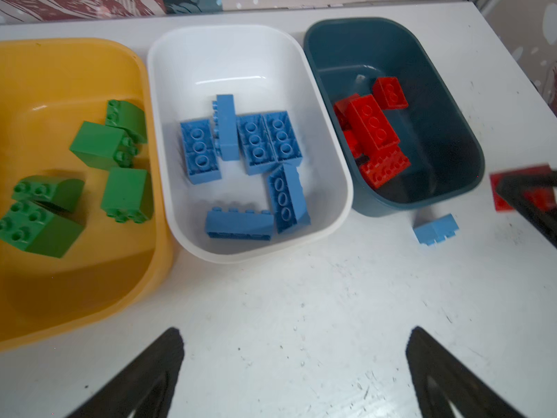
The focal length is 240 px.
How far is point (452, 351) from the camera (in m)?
0.253
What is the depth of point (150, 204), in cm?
23.3
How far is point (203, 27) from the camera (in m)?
0.256
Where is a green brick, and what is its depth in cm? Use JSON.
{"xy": [38, 231], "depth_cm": 18.6}
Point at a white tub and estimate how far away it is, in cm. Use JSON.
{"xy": [246, 61], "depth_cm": 30.0}
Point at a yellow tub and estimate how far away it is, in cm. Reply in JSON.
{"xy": [38, 86], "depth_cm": 24.1}
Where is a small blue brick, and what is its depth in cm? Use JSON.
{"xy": [286, 192], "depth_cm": 24.6}
